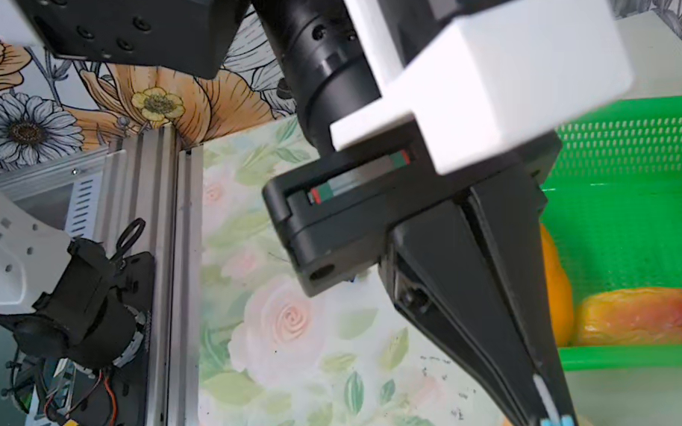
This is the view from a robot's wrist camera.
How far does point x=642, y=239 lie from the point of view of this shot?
48.4 cm
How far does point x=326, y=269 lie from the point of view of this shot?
15.2 cm
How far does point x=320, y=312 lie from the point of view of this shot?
54.9 cm
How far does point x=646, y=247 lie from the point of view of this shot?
48.0 cm
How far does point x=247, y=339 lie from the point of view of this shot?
55.9 cm
